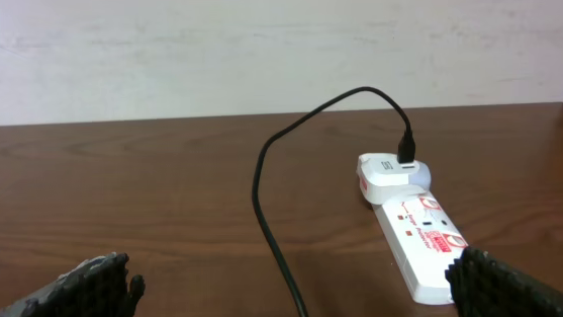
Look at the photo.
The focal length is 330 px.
[request] distance from camera to the white adapter?
[reply] around 35.6 centimetres
